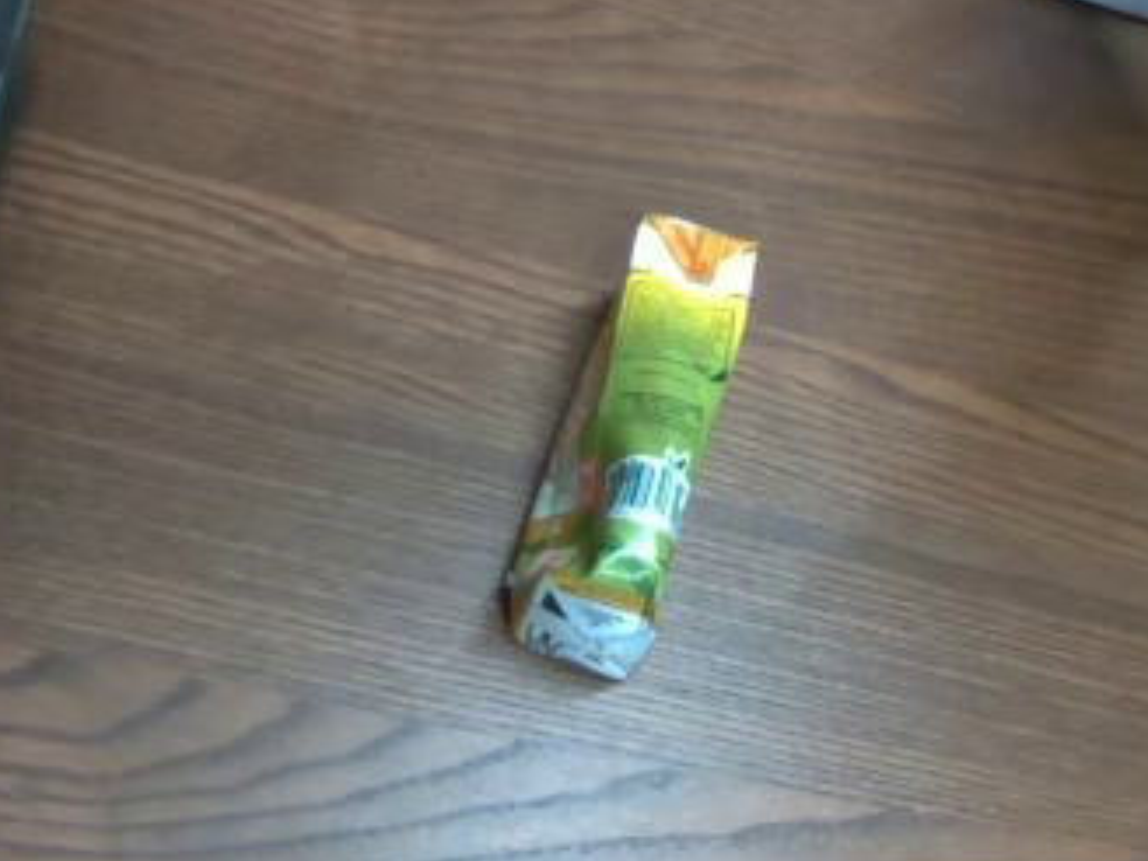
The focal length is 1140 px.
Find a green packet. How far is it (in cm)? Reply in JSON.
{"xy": [593, 565], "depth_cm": 30.8}
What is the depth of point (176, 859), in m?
0.30
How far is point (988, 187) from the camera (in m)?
0.46
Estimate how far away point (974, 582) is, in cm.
39.8
